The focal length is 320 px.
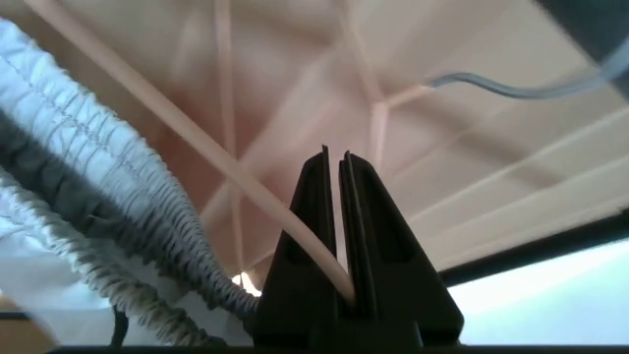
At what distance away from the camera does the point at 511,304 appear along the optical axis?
96.4 centimetres

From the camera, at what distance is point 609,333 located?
79.0 cm

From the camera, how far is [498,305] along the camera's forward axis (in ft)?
3.259

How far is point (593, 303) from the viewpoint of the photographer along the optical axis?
32.36 inches

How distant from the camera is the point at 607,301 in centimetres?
80.3

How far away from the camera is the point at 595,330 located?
2.663ft
